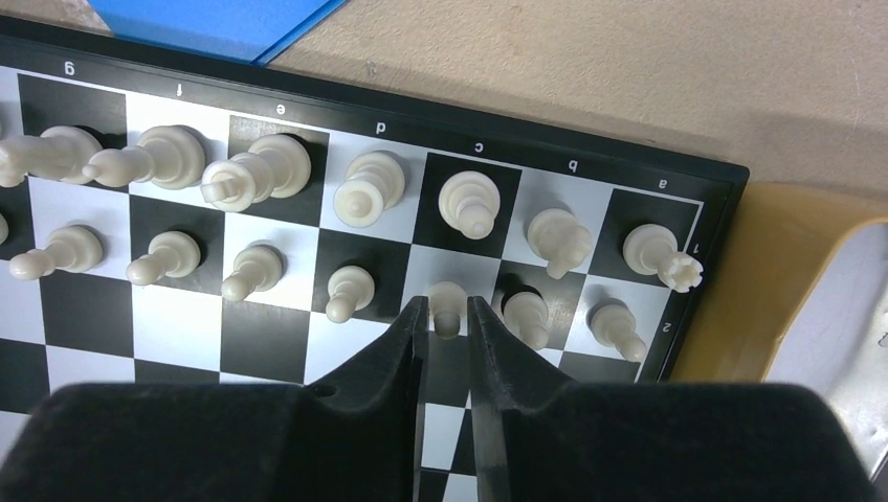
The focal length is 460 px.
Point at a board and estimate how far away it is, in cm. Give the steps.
Pixel: (93, 328)
Edge pixels: (9, 234), (723, 234)
Apparent size = 723 - 9 = 714 px
Actual size ≈ 24.4 cm
Distance from the camera = focal length × actual size / apparent size = 460 × 24.4 / 714 = 15.7 cm
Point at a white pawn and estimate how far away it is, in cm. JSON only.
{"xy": [72, 251], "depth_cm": 14.7}
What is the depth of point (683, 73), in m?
0.156
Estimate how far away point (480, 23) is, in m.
0.150
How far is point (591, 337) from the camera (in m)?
0.170
